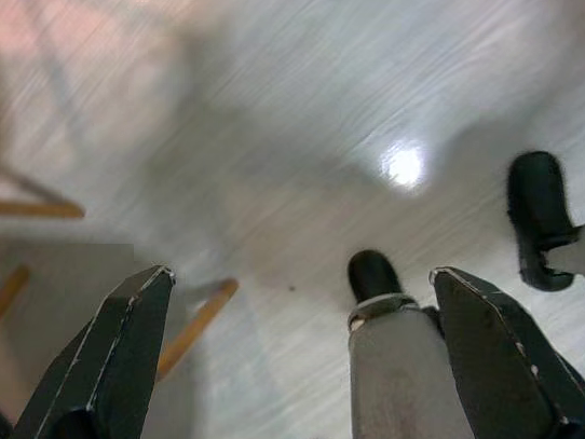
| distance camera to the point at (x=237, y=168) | 620 millimetres |
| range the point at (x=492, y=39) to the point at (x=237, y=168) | 365 millimetres |
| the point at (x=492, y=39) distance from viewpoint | 555 millimetres |
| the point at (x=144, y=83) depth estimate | 596 millimetres |
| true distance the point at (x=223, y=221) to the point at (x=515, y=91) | 424 millimetres |
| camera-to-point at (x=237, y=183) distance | 625 millimetres |
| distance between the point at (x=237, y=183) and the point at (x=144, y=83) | 188 millimetres |
